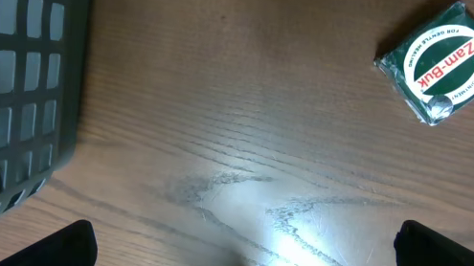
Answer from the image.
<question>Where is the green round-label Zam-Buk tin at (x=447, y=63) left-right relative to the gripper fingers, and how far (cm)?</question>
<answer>right by 14.3</answer>
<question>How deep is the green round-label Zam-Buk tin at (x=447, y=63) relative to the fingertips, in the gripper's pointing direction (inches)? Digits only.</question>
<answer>5.6</answer>
